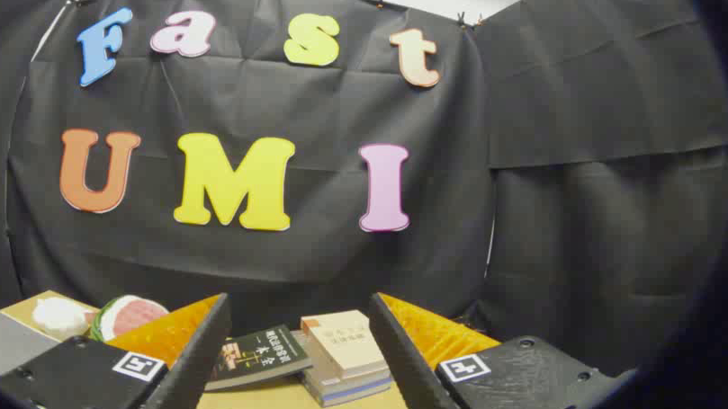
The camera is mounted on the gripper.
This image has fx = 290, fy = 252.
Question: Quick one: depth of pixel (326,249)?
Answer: 861 millimetres.

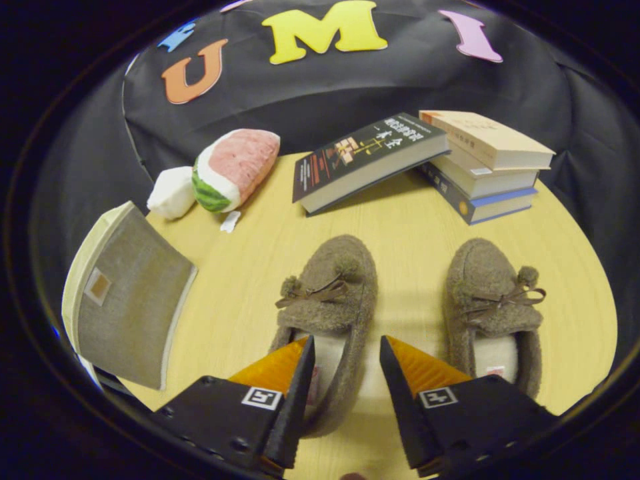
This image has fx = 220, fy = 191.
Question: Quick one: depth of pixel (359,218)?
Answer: 326 millimetres.

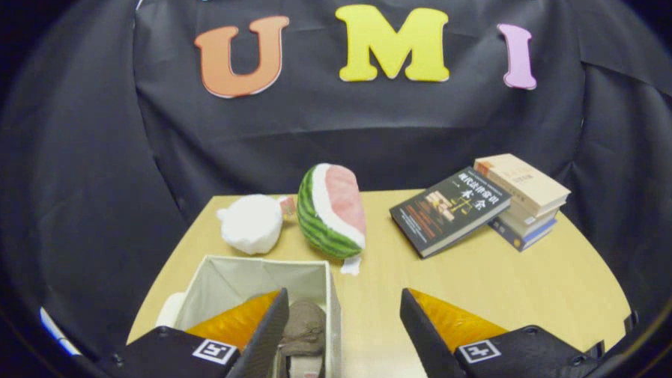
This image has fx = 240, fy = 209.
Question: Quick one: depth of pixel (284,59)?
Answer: 637 millimetres.

